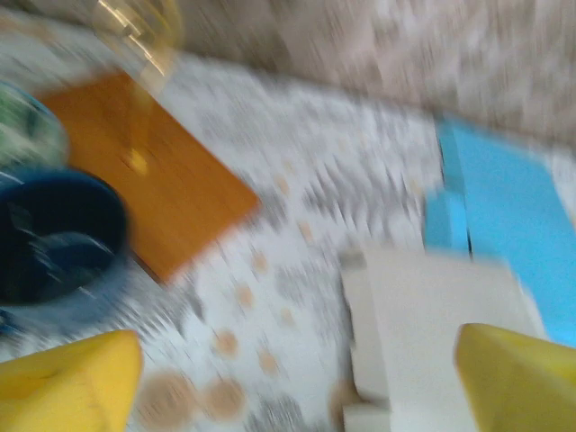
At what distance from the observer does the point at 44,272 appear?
0.253 metres

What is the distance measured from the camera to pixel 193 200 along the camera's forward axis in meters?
0.312

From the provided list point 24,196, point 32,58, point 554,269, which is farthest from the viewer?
point 554,269

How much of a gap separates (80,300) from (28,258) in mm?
83

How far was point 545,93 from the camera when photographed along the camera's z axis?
55.3 centimetres

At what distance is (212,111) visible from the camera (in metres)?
0.399

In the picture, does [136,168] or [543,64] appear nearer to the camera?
[136,168]

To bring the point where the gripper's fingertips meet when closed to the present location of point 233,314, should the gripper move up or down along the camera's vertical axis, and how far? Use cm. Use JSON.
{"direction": "down", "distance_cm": 4.7}

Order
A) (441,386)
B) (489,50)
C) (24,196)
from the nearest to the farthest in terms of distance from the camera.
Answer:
(24,196), (441,386), (489,50)

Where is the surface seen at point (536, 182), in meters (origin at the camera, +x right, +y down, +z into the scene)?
(0.392, -0.055, 0.553)

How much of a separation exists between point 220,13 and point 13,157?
0.270 metres

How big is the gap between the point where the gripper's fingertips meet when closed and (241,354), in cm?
20.3

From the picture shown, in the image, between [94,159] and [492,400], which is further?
[94,159]

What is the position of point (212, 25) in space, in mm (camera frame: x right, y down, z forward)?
(-94, -230, 420)

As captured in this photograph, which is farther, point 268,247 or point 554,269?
point 554,269

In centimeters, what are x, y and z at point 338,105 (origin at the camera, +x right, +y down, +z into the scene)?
(6.6, -15.4, 48.6)

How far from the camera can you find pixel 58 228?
0.801 feet

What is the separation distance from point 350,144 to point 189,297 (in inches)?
11.04

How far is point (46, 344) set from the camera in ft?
0.777

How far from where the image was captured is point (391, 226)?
1.328ft

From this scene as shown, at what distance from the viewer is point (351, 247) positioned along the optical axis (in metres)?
0.370

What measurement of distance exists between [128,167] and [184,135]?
0.217ft

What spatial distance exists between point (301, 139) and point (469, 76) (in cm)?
28.9

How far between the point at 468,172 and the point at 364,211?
19.2 centimetres

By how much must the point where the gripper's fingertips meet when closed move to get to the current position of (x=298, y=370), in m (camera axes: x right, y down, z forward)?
(0.004, 0.092, 0.193)

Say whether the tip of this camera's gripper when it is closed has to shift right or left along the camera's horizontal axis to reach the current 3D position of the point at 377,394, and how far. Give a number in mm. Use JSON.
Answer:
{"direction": "right", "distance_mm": 67}

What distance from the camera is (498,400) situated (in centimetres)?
7.6
